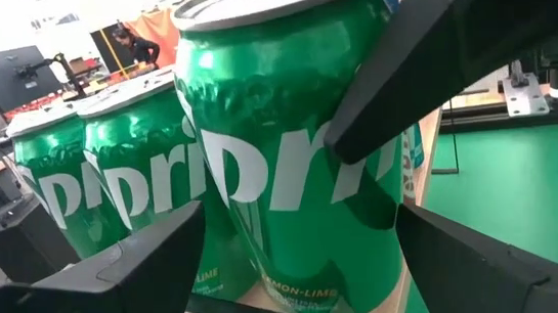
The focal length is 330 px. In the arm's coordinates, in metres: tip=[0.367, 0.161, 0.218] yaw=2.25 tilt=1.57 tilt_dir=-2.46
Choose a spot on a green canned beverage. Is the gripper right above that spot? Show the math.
Green canned beverage: at (46, 133)
Where the gripper would land: (301, 216)
Error right in the picture ≈ -0.117 m
Error up in the picture ≈ 0.066 m
Picture right, in the arm's axes = (cos(yaw), sin(yaw)) = (cos(2.25), sin(2.25)) = (-0.628, 0.778)
Picture up, in the arm's axes = (-sin(yaw), cos(yaw)) = (-0.778, -0.628)
Move = error right × picture right + error up × picture up = -0.117 × (-0.628, 0.778) + 0.066 × (-0.778, -0.628) = (0.022, -0.132) m
Goal = tip + move = (0.367, 0.161) + (0.022, -0.132) = (0.389, 0.029) m
Distance to move = √(0.022² + (-0.132)²) = 0.134 m
Lined up (within 0.02 m)? 0.134 ≥ 0.02, so no
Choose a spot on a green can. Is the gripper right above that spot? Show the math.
Green can: at (281, 31)
Where the gripper would land: (301, 216)
Error right in the picture ≈ 0.010 m (as if seen from straight overhead; perspective puts the point's pixel left of the landing spot)
Error up in the picture ≈ -0.023 m (as if seen from straight overhead; perspective puts the point's pixel above the landing spot)
Picture right, in the arm's axes = (cos(yaw), sin(yaw)) = (cos(2.25), sin(2.25)) = (-0.628, 0.778)
Picture up, in the arm's axes = (-sin(yaw), cos(yaw)) = (-0.778, -0.628)
Move = error right × picture right + error up × picture up = 0.010 × (-0.628, 0.778) + (-0.023) × (-0.778, -0.628) = (0.012, 0.022) m
Goal = tip + move = (0.367, 0.161) + (0.012, 0.022) = (0.379, 0.183) m
Distance to move = √(0.012² + 0.022²) = 0.025 m
Lined up (within 0.02 m)? 0.025 ≥ 0.02, so no
